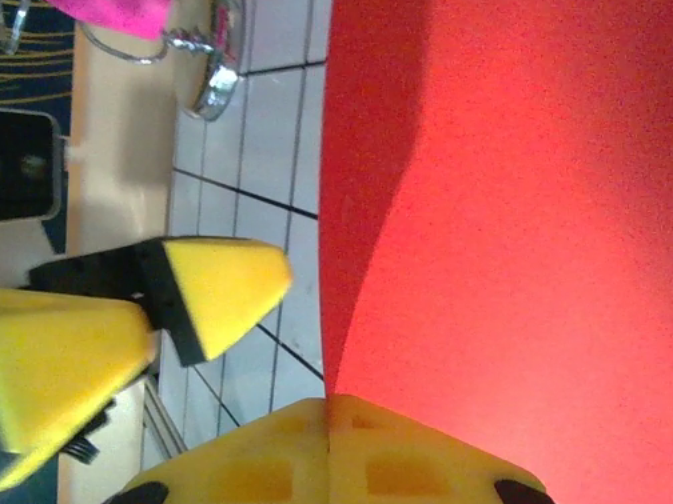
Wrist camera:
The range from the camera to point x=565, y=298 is 19.1 centimetres.
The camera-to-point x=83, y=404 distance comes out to 12.5 centimetres.
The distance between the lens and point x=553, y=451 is 19.2 centimetres.
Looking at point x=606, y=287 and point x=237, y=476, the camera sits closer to point x=237, y=476.
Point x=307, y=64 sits 35.8 centimetres from the camera.
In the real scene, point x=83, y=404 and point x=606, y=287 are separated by 16.7 centimetres, point to point.
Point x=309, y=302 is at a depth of 35.9 centimetres.
